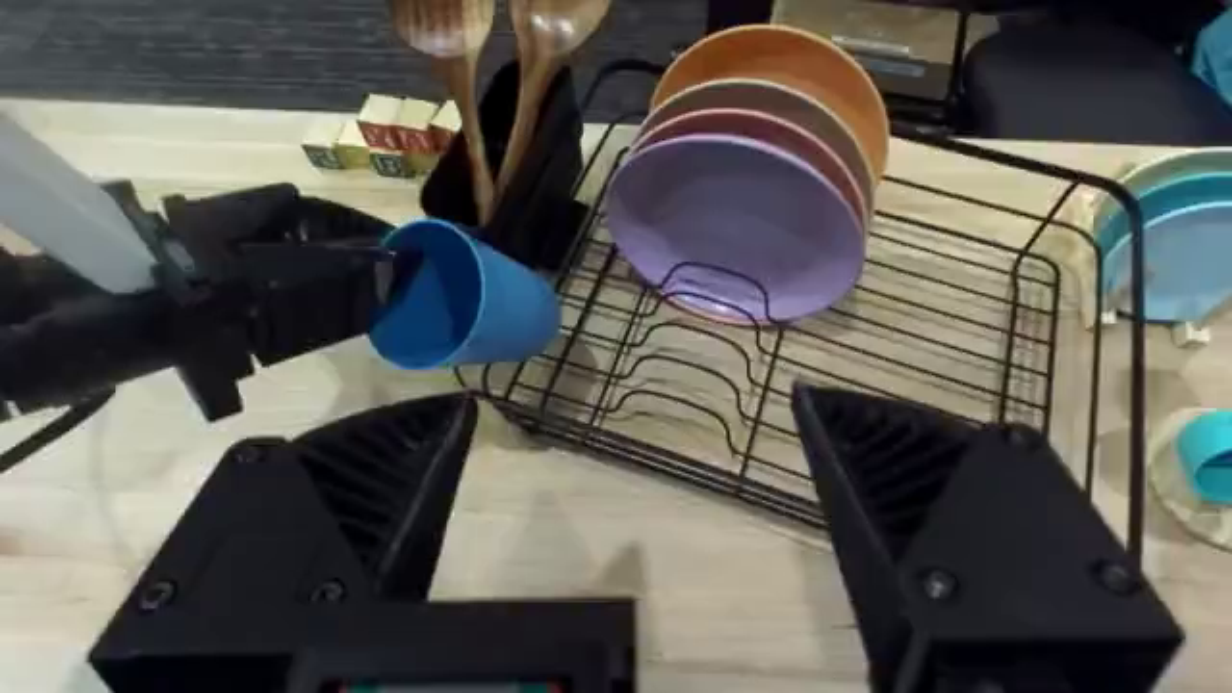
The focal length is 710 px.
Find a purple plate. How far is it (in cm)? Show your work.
Position in the image: (734, 224)
Edges: (610, 187), (858, 270)
Size in pixels = √((858 − 610)² + (270 − 187)²) = 262 px
Real size ≈ 17.2 cm
Distance = focal length × real size / size in pixels = 710 × 17.2 / 262 = 46.6 cm
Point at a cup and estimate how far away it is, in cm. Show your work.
Position in the image: (489, 316)
Edges: (459, 364), (478, 241)
Size in pixels = √((478 − 459)² + (364 − 241)²) = 124 px
Real size ≈ 6.3 cm
Distance = focal length × real size / size in pixels = 710 × 6.3 / 124 = 36.1 cm
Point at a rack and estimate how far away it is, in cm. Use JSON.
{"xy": [657, 387], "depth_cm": 52.2}
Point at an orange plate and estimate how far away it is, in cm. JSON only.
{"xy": [759, 51], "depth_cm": 48.2}
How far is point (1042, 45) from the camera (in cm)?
132.2
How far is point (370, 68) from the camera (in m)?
1.775
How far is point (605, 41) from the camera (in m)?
1.951
